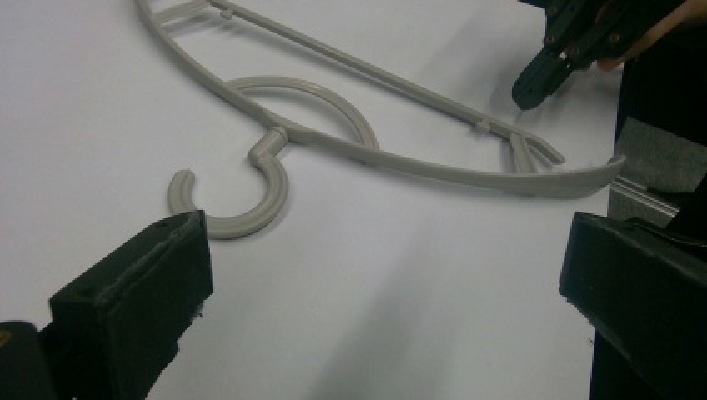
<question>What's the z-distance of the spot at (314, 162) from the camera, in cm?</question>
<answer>about 23.8 cm</answer>
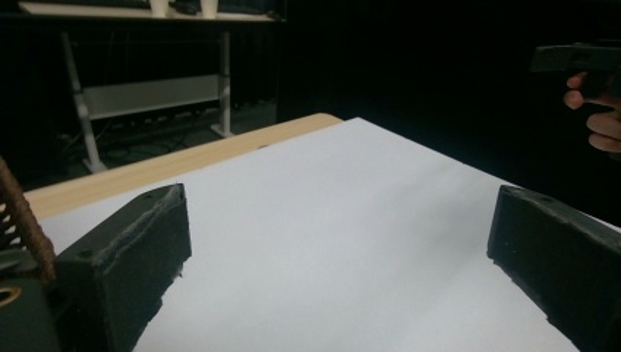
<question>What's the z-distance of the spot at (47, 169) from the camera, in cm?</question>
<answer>about 131.0 cm</answer>
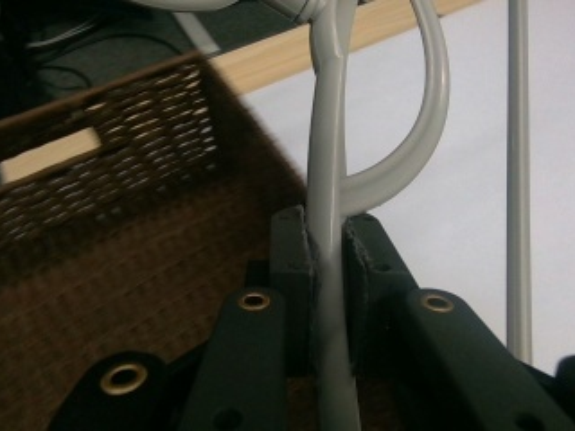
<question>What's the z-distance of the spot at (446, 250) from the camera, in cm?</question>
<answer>about 33.8 cm</answer>
